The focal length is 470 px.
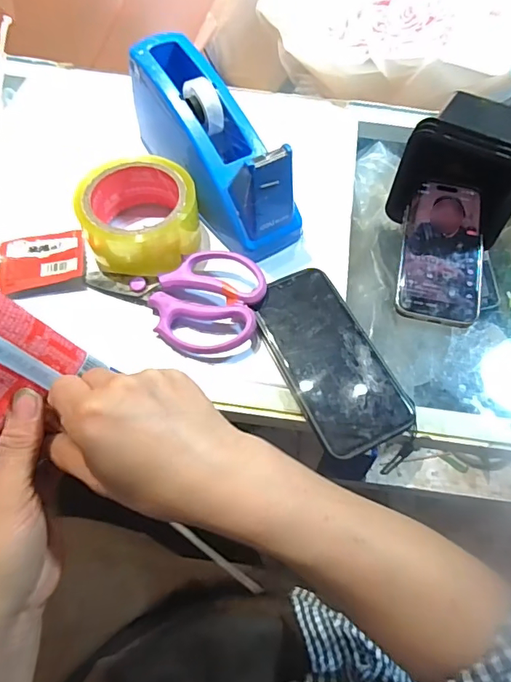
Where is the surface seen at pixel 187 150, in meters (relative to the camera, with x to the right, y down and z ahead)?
(-0.063, -0.176, 0.430)

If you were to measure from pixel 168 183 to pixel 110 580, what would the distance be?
0.393m

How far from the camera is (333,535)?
25.9cm

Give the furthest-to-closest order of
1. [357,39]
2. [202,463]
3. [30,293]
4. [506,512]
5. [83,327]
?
1. [506,512]
2. [357,39]
3. [83,327]
4. [30,293]
5. [202,463]

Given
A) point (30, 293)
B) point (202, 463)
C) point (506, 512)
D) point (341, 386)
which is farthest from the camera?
point (506, 512)

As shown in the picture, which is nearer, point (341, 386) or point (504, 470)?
point (341, 386)

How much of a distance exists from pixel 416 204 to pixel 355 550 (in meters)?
0.314

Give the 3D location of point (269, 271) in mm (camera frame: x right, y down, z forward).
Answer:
(13, -65, 435)

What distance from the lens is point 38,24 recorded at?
2.403ft

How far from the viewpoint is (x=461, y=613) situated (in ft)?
0.847

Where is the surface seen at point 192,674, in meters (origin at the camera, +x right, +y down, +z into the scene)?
(-0.055, 0.302, 0.466)

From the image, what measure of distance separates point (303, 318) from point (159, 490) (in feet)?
0.657

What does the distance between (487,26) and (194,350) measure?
72.2 cm

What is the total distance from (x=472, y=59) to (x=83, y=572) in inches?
32.57

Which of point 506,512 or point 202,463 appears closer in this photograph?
point 202,463

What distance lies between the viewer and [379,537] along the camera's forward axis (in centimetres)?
26.4

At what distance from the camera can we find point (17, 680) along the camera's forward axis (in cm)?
26.2

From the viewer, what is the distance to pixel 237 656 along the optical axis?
48.3 centimetres

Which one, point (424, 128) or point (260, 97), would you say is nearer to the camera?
point (424, 128)

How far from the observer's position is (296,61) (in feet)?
2.355

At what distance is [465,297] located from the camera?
0.404 meters

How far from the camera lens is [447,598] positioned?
25.9 centimetres

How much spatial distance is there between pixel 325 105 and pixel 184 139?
0.709 ft
